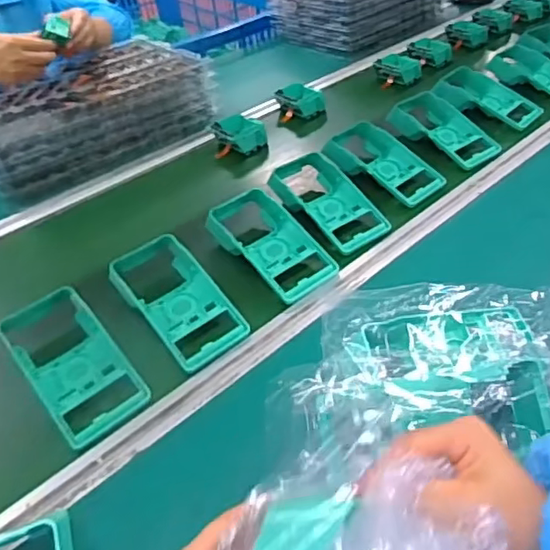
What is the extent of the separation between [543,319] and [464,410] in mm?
154

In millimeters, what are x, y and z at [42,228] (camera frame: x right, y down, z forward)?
(-331, -75, 908)

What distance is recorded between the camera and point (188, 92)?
3.235 ft

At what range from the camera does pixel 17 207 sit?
2.988ft

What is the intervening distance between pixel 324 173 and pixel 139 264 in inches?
11.00

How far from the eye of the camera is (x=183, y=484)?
1.917 ft

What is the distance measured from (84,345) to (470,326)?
40.5 centimetres

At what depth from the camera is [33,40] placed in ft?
3.033

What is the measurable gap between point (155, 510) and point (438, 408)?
26.6 centimetres

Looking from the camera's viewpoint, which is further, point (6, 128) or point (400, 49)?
point (400, 49)

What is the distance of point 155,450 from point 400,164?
1.615 ft

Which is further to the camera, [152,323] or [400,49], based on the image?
[400,49]

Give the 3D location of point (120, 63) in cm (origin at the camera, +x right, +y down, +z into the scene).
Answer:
(-27.5, -38.5, 106.1)

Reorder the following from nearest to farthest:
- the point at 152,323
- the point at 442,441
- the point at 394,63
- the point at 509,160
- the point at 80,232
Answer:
1. the point at 442,441
2. the point at 152,323
3. the point at 509,160
4. the point at 80,232
5. the point at 394,63

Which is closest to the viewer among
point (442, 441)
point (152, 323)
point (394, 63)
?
point (442, 441)

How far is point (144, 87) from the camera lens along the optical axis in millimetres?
964

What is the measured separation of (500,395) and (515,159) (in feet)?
1.537

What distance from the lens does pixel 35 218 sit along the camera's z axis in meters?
0.904

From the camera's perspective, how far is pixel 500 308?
0.569 m

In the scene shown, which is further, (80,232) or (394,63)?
(394,63)

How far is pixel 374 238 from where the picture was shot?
72.9 cm

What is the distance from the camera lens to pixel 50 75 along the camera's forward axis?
104.2cm

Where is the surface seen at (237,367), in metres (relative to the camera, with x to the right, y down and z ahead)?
(-0.034, 0.090, 0.631)
